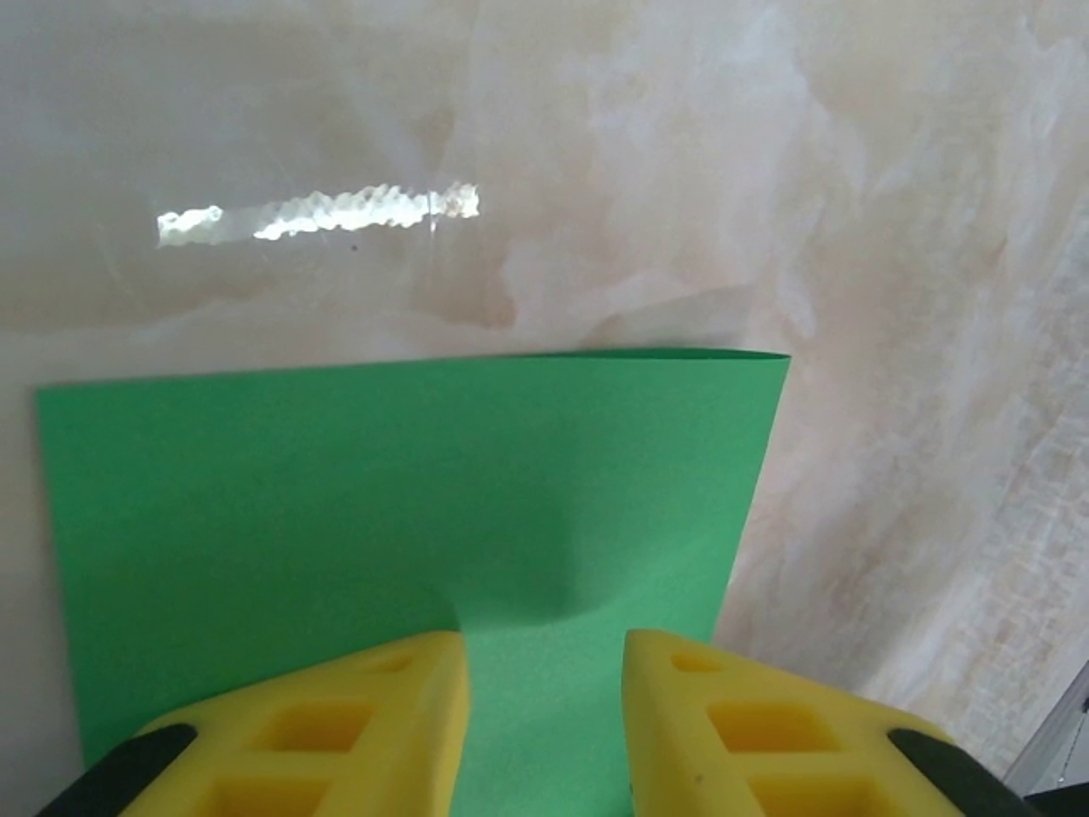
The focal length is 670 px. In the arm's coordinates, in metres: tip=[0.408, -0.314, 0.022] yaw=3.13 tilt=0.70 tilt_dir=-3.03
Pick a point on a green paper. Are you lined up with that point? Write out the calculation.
Green paper: pixel (393, 494)
Where the gripper would land if lowered vertically: (514, 637)
Error right in the image ~ -0.017 m
Error up in the image ~ 0.029 m
Image right, in the arm's axes = (cos(yaw), sin(yaw)) = (cos(3.13), sin(3.13)) = (-1.000, 0.012)
Image up, in the arm's axes = (-sin(yaw), cos(yaw)) = (-0.012, -1.000)
Move = error right * image right + error up * image up = -0.017 * (-1.000, 0.012) + 0.029 * (-0.012, -1.000) = (0.017, -0.029) m
Goal = tip + move = (0.408, -0.314) + (0.017, -0.029) = (0.425, -0.343) m
Distance to move = sqrt(0.017**2 + (-0.029)**2) = 0.034 m
Lined up (within 0.02 m)? 0.034 >= 0.02, so no
